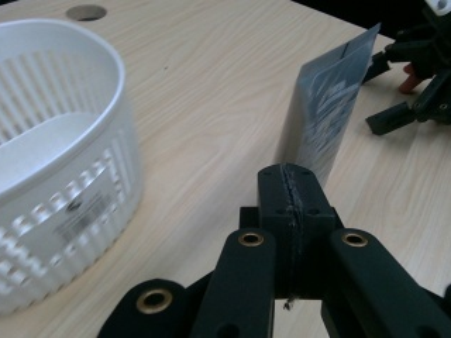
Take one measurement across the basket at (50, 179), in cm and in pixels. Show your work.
Physical span ≈ 16.6 cm
Edges: (49, 20), (49, 293)
Span in pixels = 293 - 20 = 273 px
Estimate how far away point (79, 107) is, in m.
0.236
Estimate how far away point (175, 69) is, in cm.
34.6
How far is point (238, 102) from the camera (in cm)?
32.2
